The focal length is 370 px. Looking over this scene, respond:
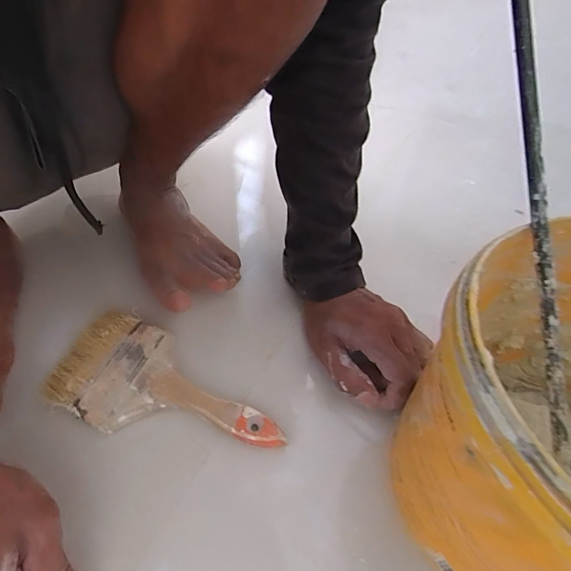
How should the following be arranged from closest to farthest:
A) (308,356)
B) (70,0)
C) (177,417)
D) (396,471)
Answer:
(70,0)
(396,471)
(177,417)
(308,356)

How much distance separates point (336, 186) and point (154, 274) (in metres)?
0.207

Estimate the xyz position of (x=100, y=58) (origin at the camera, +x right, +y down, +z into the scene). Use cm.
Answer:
(-13.0, -16.0, 23.7)

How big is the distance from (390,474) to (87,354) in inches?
10.61

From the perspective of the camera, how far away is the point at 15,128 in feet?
0.883

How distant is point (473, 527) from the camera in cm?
20.2

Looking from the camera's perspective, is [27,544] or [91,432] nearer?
[27,544]

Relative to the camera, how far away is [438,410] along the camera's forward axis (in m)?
0.211

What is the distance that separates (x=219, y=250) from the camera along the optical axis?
426 millimetres

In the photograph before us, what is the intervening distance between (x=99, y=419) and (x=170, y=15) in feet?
0.965

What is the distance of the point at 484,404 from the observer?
16.0cm

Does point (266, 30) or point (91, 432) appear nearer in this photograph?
point (266, 30)

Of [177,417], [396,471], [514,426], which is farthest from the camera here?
[177,417]

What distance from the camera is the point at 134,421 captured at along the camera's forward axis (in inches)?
12.39

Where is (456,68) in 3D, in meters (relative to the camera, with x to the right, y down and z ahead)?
(0.374, -0.483, 0.818)

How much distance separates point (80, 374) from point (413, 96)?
0.943 metres

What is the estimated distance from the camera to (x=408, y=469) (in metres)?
0.268

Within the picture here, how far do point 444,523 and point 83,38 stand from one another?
36.9 cm

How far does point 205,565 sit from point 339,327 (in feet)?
0.651

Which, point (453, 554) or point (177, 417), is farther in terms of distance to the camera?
point (177, 417)

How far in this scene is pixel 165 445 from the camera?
311 mm

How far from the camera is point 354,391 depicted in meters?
0.324

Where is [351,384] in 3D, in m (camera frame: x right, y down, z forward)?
(0.052, 0.080, 0.323)
